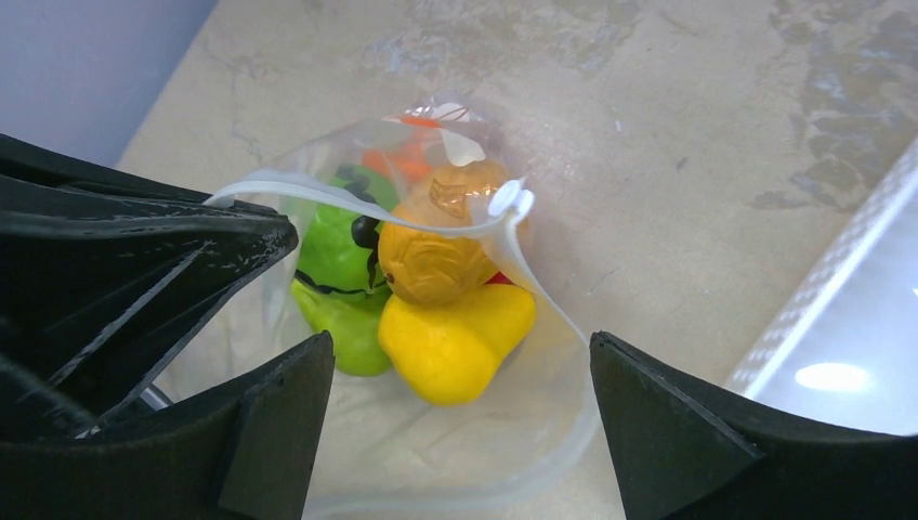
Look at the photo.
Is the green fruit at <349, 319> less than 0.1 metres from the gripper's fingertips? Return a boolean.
False
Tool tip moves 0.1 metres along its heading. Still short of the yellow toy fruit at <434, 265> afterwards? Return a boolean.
False
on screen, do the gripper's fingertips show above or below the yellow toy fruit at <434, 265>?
Below
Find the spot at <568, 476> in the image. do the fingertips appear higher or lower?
Higher
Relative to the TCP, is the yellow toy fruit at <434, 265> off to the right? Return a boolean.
False
